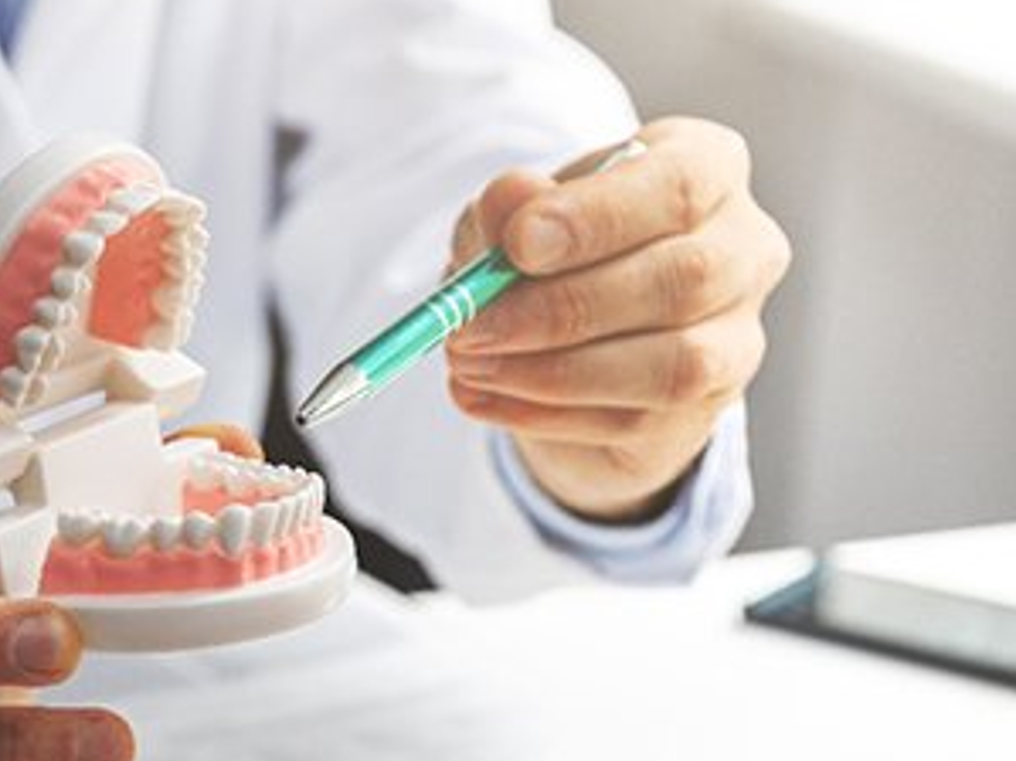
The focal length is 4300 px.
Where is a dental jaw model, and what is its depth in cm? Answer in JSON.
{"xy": [100, 416], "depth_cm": 97.9}
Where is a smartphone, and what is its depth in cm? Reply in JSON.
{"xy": [959, 633], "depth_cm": 148.0}
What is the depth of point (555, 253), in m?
1.140
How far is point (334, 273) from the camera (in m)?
1.611
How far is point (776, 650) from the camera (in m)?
1.469
